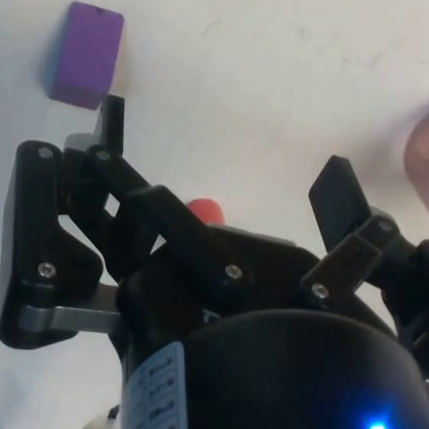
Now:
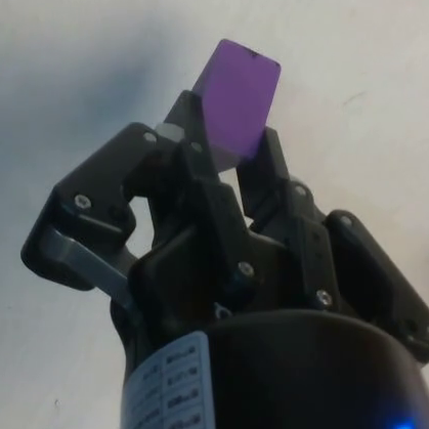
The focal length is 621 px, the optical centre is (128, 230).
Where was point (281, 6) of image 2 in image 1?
out of view
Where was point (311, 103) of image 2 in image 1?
[168, 40]
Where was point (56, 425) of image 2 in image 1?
[18, 358]
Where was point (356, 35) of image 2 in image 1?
out of view
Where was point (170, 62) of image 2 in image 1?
[24, 20]
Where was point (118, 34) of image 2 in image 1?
out of view
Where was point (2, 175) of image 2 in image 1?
out of view
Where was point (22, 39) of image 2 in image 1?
out of view
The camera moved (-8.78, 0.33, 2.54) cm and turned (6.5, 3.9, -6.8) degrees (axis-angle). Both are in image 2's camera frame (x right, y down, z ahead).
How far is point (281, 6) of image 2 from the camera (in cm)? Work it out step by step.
Match in image 1: out of view, so can't triangulate
Depth by eye ≈ 30.0 cm
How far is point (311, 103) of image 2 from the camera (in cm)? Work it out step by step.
Match in image 1: (168, 40)
Lens distortion: small
Without the rotation = (168, 40) rotated by (-6.5, -3.9, 6.8) degrees = (143, 118)
Parallax in x = 143 - 311 = -168 px
Pixels from centre = 143 - 128 = 15 px
Depth = (focal length · move right - pixels from centre · move ahead) / parallax = (621 · (-8.78) - 15 · 2.54) / (-168) = (-5452.38 - 38.1) / (-168) = -5490.48 / (-168) = 32.7 cm
